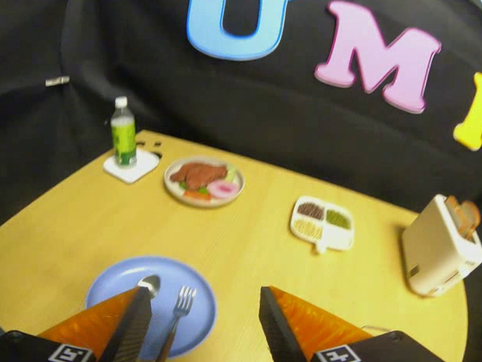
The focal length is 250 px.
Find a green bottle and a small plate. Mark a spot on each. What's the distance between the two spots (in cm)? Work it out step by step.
Green bottle: pixel (121, 123), depth ~ 59.2 cm
Small plate: pixel (197, 197), depth ~ 59.6 cm
Offset across the image ~ 28.6 cm
Depth offset = 59.6 - 59.2 = 0.4 cm
Straight-line distance = sqrt(offset across the image**2 + depth offset**2) = sqrt(28.6**2 + 0.4**2) = 28.6 cm
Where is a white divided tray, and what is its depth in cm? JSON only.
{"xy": [318, 230], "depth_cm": 53.7}
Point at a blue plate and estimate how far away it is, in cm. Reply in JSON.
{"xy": [121, 277], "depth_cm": 38.8}
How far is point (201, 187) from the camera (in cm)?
62.9
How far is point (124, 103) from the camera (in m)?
0.571
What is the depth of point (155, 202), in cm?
58.7
